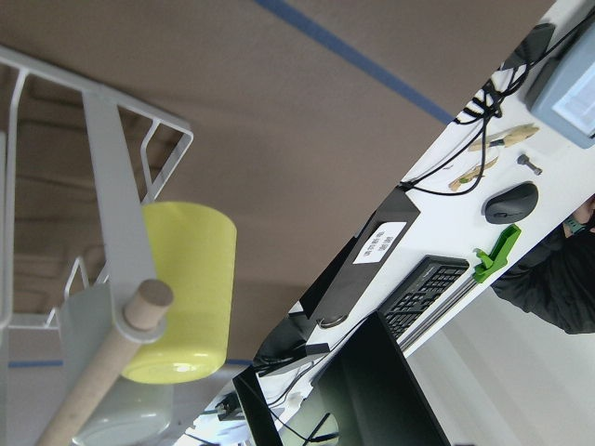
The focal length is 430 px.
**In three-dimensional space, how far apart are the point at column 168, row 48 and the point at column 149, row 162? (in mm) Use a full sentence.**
Measured in 3D, the distance from the point at column 168, row 48 to the point at column 149, row 162 is 85 mm.

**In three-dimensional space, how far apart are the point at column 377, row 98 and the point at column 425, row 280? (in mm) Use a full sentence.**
Measured in 3D, the distance from the point at column 377, row 98 to the point at column 425, row 280 is 563 mm.

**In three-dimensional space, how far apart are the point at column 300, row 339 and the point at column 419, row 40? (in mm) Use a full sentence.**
Measured in 3D, the distance from the point at column 300, row 339 to the point at column 419, row 40 is 557 mm.

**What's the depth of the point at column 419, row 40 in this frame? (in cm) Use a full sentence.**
The point at column 419, row 40 appears at a camera distance of 33.5 cm.

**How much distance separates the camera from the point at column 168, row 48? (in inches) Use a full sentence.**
The distance between the lens and the point at column 168, row 48 is 10.5 in.

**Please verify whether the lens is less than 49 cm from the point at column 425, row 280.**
No

